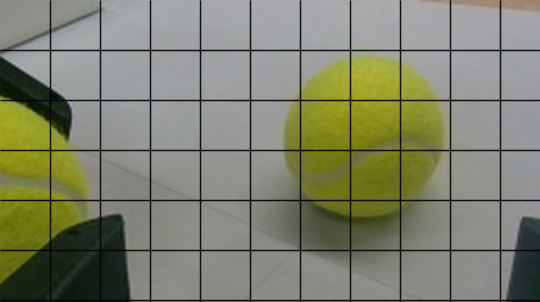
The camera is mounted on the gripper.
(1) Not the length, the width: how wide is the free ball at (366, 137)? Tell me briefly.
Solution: Best guess: 0.062 m.
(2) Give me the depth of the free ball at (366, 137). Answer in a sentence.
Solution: The camera is 0.177 m from the free ball at (366, 137).
